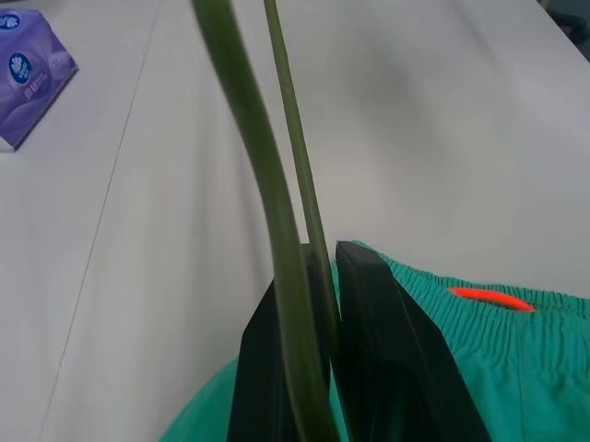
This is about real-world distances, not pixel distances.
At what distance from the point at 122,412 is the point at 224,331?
0.213ft

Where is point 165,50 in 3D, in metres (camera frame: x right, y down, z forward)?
(-0.132, -0.177, 0.365)

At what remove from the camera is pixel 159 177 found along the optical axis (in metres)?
0.272

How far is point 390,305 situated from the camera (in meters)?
0.067

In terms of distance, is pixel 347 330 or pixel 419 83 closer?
pixel 347 330

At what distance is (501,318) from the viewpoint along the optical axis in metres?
0.167

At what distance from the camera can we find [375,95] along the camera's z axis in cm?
28.8

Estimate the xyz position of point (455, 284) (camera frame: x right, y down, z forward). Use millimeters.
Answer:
(85, 33, 190)

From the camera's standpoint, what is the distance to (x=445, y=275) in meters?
0.202

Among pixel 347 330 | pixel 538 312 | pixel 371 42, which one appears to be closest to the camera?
pixel 347 330

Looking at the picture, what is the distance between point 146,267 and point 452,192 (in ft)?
0.661

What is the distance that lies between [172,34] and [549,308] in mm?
405

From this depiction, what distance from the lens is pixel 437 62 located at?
0.990 feet

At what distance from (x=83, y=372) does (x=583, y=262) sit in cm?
28.5

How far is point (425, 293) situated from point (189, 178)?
181 mm

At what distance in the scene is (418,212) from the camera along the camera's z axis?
226 millimetres

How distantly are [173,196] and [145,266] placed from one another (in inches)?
2.19

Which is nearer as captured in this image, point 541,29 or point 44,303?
point 44,303

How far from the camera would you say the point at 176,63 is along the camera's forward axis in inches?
13.79

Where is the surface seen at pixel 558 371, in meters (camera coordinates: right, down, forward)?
(0.110, 0.062, 0.149)

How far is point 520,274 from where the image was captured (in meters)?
0.198

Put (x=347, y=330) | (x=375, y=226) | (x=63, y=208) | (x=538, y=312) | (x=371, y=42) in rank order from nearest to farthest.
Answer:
(x=347, y=330) → (x=538, y=312) → (x=375, y=226) → (x=63, y=208) → (x=371, y=42)

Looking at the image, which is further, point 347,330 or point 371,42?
point 371,42
